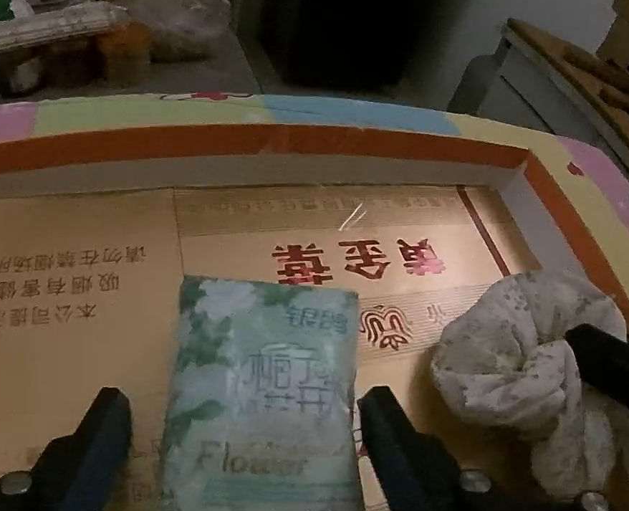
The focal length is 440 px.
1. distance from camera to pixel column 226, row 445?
Somewhere near 92 mm.
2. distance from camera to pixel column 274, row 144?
Somewhere near 174 mm.
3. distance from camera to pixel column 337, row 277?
Somewhere near 168 mm.
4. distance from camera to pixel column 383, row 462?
Somewhere near 95 mm.
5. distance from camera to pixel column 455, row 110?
Somewhere near 1363 mm.
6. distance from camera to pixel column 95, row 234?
Somewhere near 149 mm.
